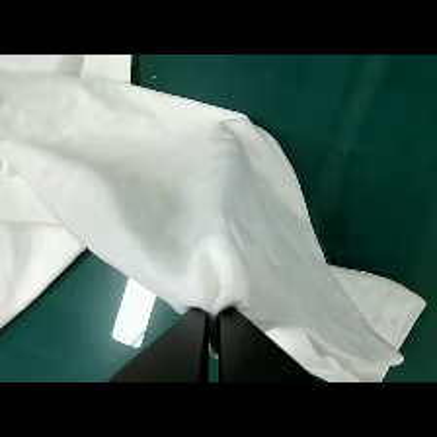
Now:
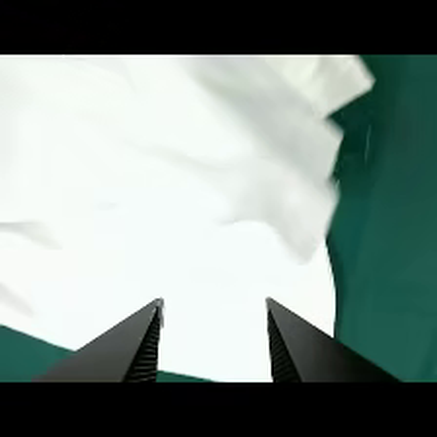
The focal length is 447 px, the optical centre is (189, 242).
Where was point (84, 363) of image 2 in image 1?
on the gripper
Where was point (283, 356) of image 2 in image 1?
on the gripper
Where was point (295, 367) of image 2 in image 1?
on the gripper
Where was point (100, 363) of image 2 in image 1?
on the gripper
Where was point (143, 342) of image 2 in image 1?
on the gripper
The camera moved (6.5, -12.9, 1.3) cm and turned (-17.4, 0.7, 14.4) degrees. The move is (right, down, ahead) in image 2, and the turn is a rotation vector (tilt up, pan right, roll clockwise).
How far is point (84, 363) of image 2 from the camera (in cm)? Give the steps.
Same point in image 1: it moves with the camera, so can't triangulate
Depth by eye: about 11.4 cm
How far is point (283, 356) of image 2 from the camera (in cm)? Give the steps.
Same point in image 1: it moves with the camera, so can't triangulate
Depth by eye: about 13.8 cm
